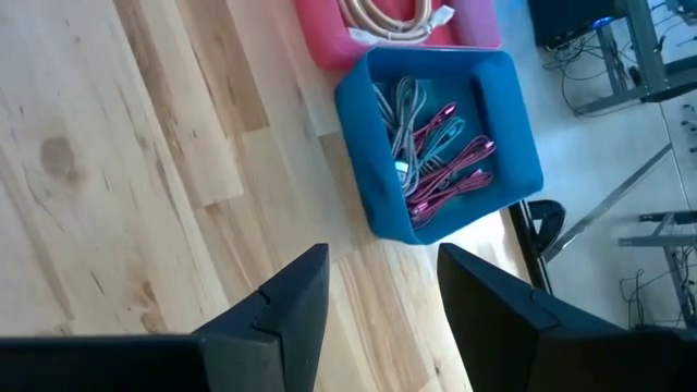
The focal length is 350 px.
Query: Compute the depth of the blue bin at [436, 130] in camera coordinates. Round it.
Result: 42 centimetres
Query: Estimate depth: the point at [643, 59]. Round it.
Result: 233 centimetres
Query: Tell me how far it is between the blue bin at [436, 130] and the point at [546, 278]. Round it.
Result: 30 centimetres
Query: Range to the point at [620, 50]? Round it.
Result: 254 centimetres
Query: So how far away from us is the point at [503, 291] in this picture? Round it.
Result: 7 centimetres
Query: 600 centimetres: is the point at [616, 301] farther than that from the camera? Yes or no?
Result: No
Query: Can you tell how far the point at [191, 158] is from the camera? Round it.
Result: 28 centimetres
